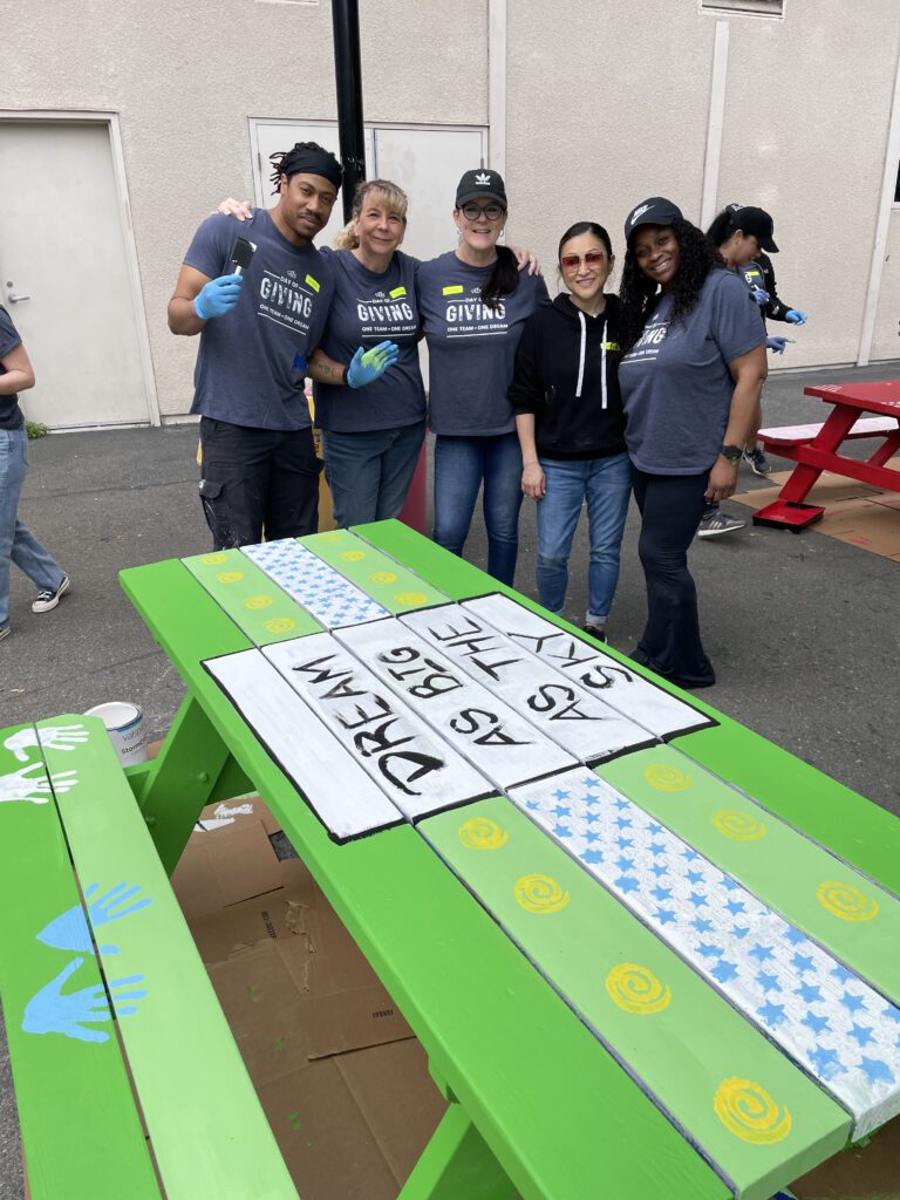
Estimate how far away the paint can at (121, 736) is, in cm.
246.3
